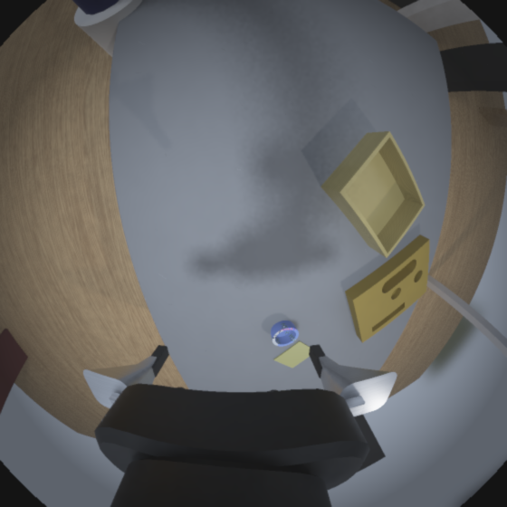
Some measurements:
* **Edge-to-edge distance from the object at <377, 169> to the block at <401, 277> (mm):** 52
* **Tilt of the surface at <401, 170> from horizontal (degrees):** 89
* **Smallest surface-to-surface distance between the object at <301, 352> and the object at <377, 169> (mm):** 189
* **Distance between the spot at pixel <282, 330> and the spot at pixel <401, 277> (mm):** 223
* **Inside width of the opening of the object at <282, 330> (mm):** 32
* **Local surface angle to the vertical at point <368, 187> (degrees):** 90
